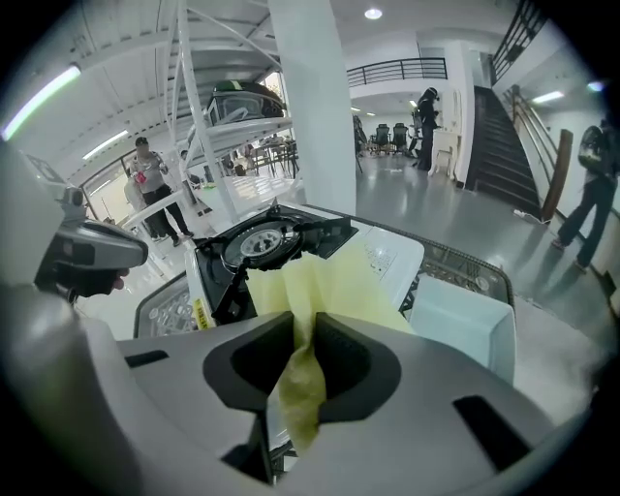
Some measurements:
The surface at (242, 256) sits 21 cm from the camera.
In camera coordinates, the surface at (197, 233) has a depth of 205 cm.
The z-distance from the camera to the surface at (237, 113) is 47 cm.
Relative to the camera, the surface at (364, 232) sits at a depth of 20 cm.
